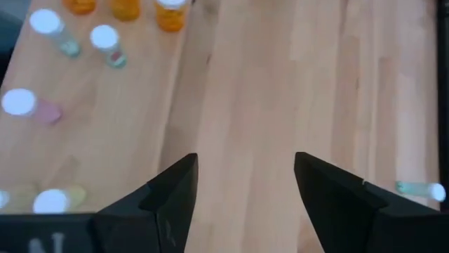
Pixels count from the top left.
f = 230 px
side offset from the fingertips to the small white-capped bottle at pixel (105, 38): Left by 0.139 metres.
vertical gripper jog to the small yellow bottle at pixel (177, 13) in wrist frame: Up by 0.087 metres.
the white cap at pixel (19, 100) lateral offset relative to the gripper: Left by 0.208 metres.
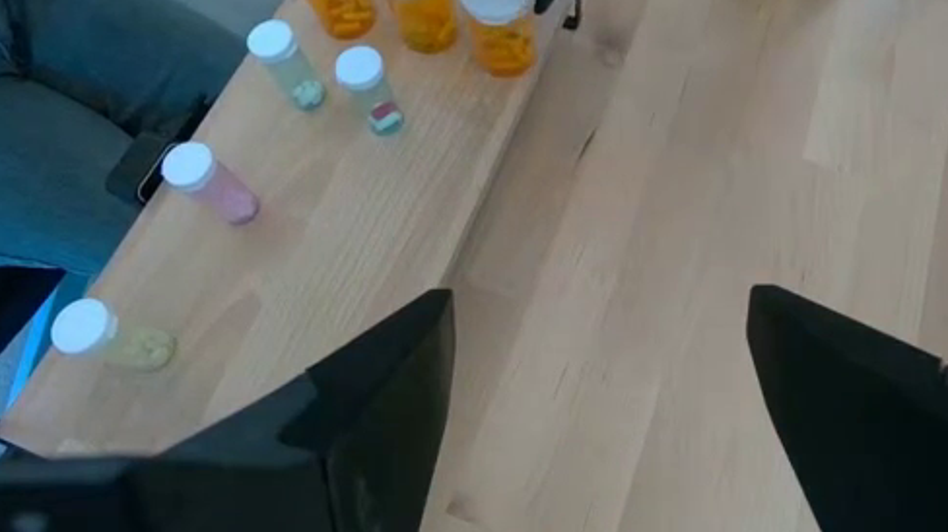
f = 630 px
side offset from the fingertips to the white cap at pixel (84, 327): Left by 0.237 metres.
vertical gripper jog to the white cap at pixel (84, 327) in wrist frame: Down by 0.103 metres.
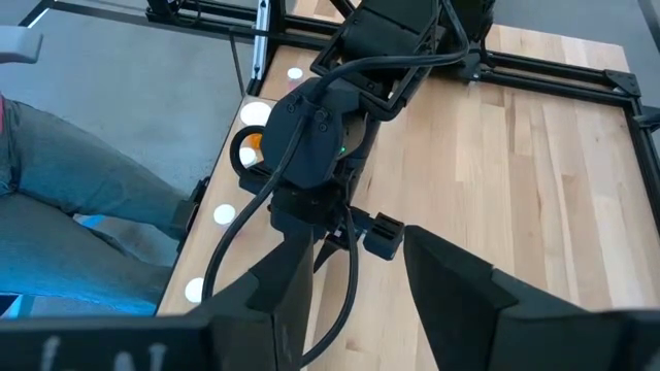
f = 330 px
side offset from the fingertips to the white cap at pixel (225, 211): Left by 0.143 metres.
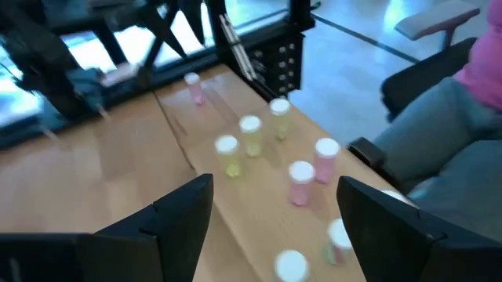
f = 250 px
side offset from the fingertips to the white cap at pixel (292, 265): Right by 0.022 metres.
